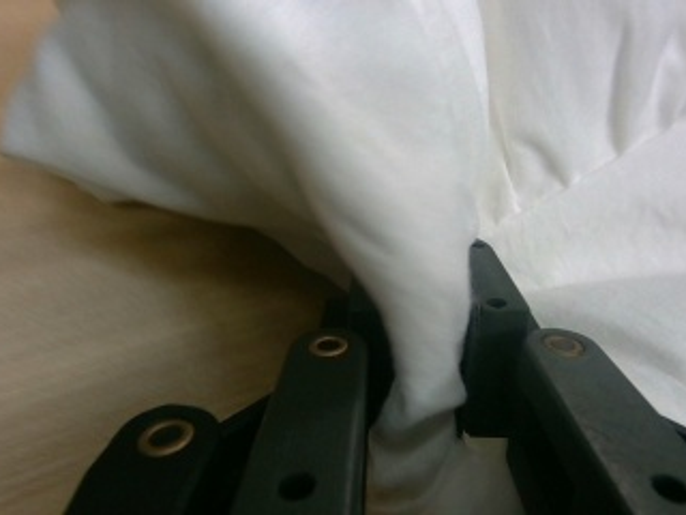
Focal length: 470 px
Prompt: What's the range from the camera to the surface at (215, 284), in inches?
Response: It's roughly 4.9 in from the lens.

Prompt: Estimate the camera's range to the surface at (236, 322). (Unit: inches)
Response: The camera is 4.7 in from the surface at (236, 322).

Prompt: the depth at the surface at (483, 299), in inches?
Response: The depth is 3.1 in.

